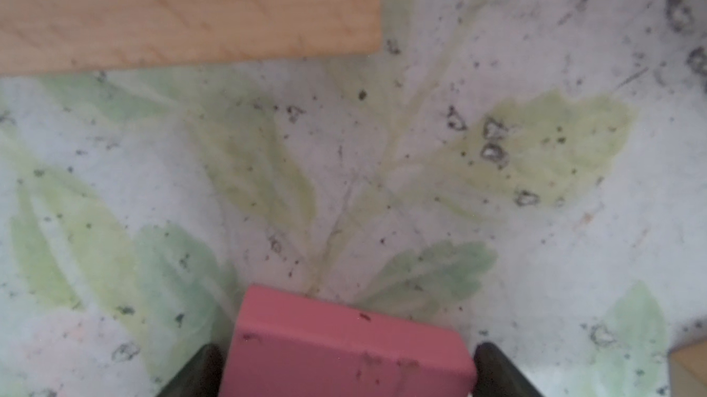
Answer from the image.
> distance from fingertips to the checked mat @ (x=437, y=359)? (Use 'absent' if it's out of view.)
absent
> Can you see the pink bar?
yep
